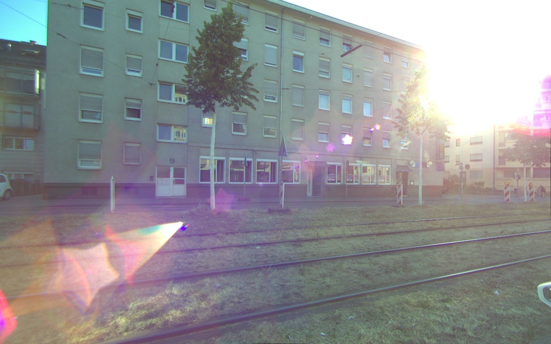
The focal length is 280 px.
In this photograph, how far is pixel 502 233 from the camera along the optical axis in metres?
7.70

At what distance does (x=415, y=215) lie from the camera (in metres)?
11.2

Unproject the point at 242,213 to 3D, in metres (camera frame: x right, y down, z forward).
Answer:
(-1.25, 1.35, 10.10)

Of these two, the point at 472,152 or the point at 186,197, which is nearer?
the point at 186,197

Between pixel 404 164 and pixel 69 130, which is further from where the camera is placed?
pixel 404 164

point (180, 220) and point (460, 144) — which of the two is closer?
point (180, 220)

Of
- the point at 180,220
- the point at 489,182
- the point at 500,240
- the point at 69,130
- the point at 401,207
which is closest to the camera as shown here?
the point at 500,240

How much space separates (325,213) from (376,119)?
63.8ft

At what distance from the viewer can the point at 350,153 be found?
2578cm

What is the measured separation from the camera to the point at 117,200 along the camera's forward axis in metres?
15.3

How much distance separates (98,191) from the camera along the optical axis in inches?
675

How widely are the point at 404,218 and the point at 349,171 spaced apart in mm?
15754

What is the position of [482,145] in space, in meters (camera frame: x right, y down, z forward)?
(34.08, -4.50, 46.94)

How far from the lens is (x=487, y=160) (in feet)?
152

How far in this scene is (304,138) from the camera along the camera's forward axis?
930 inches

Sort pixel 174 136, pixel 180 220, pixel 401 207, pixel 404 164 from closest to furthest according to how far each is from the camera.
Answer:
pixel 180 220
pixel 401 207
pixel 174 136
pixel 404 164

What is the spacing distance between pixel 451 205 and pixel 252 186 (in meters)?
12.9

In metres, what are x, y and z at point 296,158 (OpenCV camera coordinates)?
(1.60, -1.21, 23.38)

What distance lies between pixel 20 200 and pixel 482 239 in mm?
19144

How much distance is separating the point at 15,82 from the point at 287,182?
86.3 ft

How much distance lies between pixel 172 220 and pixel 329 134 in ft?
61.6

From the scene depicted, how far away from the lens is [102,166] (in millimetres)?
17138

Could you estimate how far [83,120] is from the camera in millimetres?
16723
